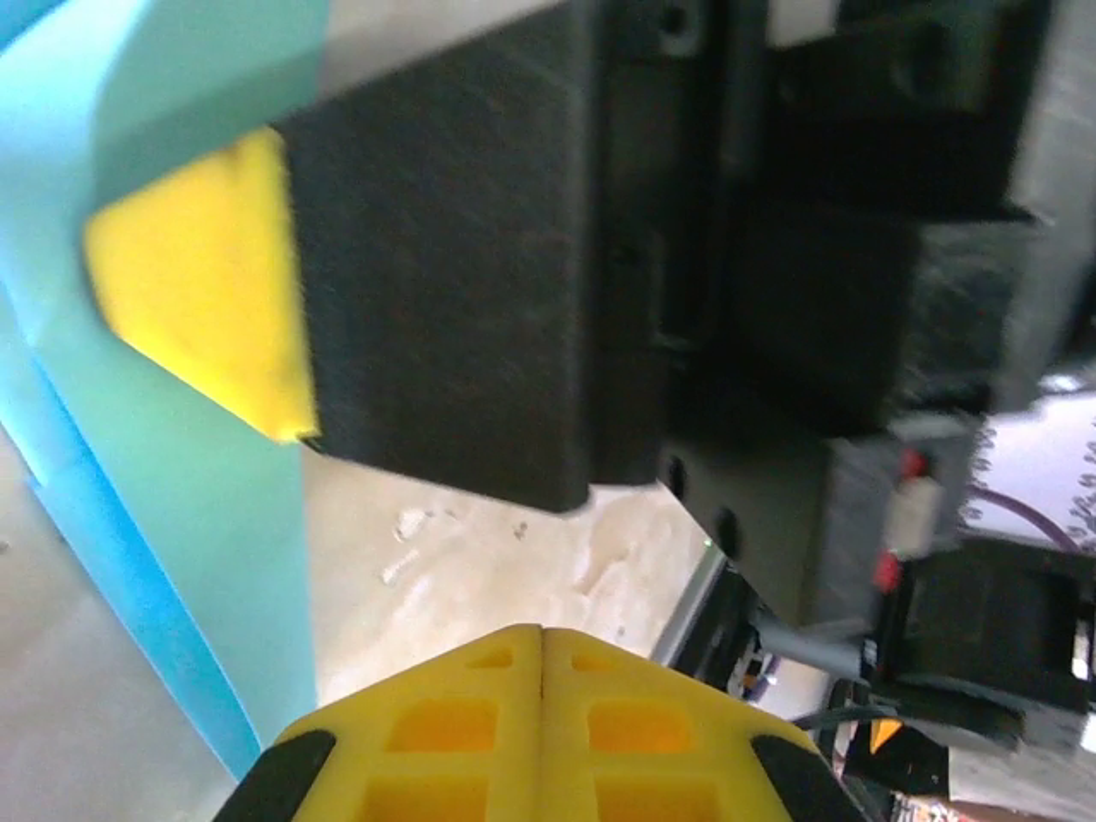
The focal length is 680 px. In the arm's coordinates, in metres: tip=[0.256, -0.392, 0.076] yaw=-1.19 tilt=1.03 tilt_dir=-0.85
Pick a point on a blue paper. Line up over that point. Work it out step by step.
Blue paper: pixel (161, 488)
Where the gripper would land: (284, 574)
Gap right in the picture ~ -0.021 m
Gap up in the picture ~ 0.021 m
Picture right, in the arm's axes = (cos(yaw), sin(yaw)) = (cos(-1.19), sin(-1.19)) = (0.372, -0.928)
Picture up, in the arm's axes = (-sin(yaw), cos(yaw)) = (0.928, 0.372)
Move = gap right * picture right + gap up * picture up = -0.021 * (0.372, -0.928) + 0.021 * (0.928, 0.372) = (0.012, 0.027) m
Goal = tip + move = (0.256, -0.392) + (0.012, 0.027) = (0.268, -0.365) m
Distance to move = sqrt(0.012**2 + 0.027**2) = 0.030 m
Lined up before moving (within 0.02 m)? 0.030 >= 0.02, so no
